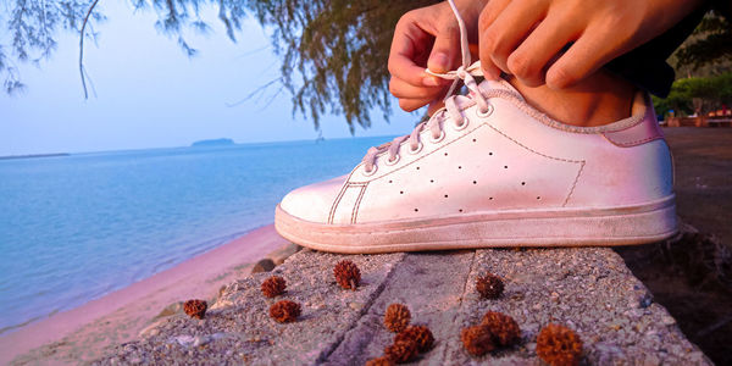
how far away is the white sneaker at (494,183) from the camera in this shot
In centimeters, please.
34.1 centimeters
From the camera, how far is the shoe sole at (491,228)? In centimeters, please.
34.4 centimeters
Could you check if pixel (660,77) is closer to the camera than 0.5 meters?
yes
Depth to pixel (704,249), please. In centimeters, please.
37.1 centimeters
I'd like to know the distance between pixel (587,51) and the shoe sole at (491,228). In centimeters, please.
13.7 centimeters
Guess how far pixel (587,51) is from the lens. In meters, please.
0.255 meters
